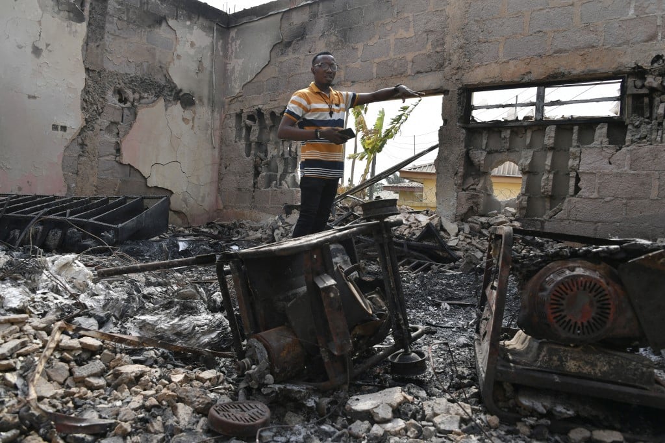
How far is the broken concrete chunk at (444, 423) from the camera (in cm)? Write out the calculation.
Edges: (433, 423), (460, 423)
True size ≈ 12.1 cm
Apparent size = 460 − 433 = 27 px
Focal length ≈ 470 px
Depth = focal length × true size ÷ apparent size = 470 × 12.1 ÷ 27 = 210.6 cm
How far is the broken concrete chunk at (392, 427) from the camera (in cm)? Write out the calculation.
Edges: (384, 429), (405, 421)
True size ≈ 9.8 cm
Apparent size = √((405 − 384)² + (429 − 421)²) = 22 px
Depth = focal length × true size ÷ apparent size = 470 × 9.8 ÷ 22 = 209.4 cm
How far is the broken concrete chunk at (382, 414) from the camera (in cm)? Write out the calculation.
Edges: (371, 413), (393, 413)
True size ≈ 9.8 cm
Apparent size = 393 − 371 = 22 px
Depth = focal length × true size ÷ apparent size = 470 × 9.8 ÷ 22 = 209.4 cm
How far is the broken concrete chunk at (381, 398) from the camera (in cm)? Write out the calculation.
Edges: (346, 411), (412, 397)
True size ≈ 31.6 cm
Apparent size = √((412 − 346)² + (411 − 397)²) = 67 px
Depth = focal length × true size ÷ apparent size = 470 × 31.6 ÷ 67 = 221.7 cm
